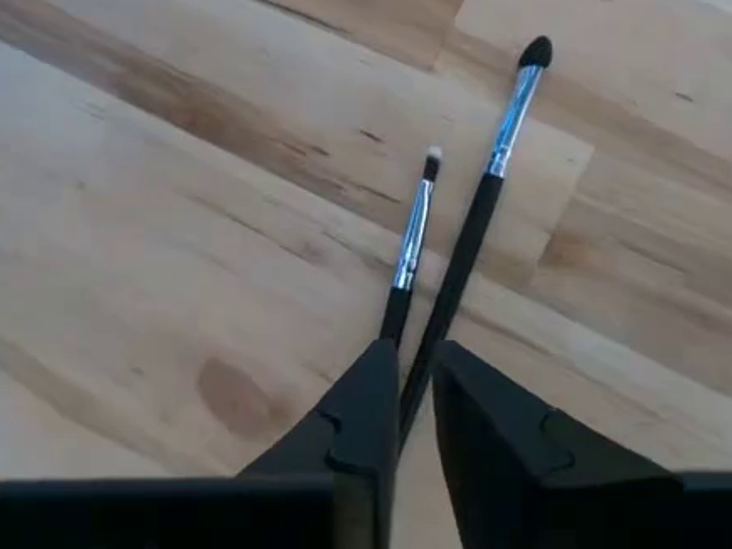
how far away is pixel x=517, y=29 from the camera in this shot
14.6 centimetres.
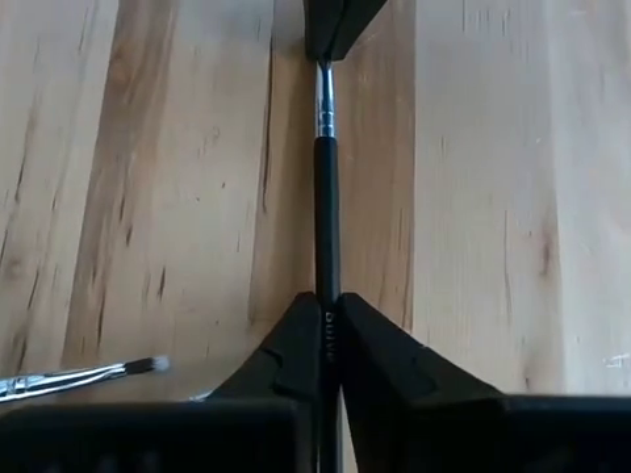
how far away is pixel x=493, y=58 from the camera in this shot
10.5 centimetres.
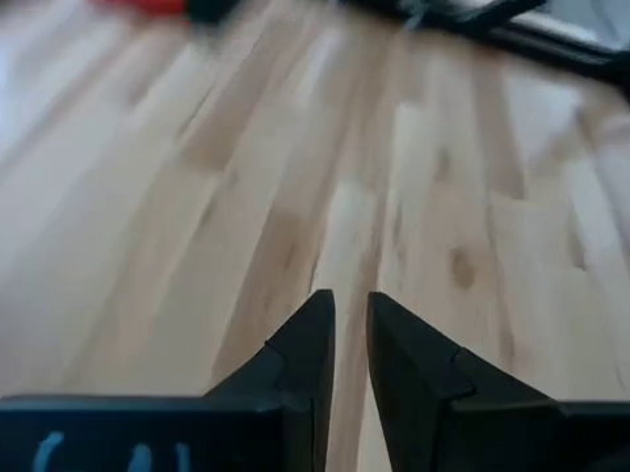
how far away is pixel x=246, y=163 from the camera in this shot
34.2 centimetres.
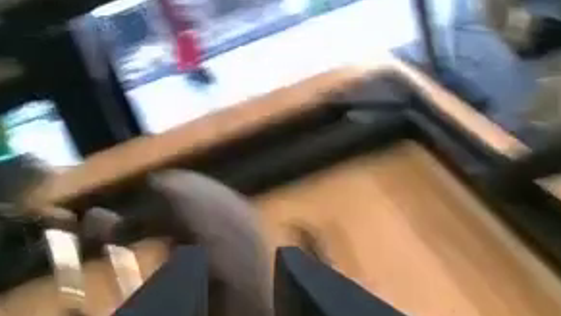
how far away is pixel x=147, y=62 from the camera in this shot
316.1 centimetres.
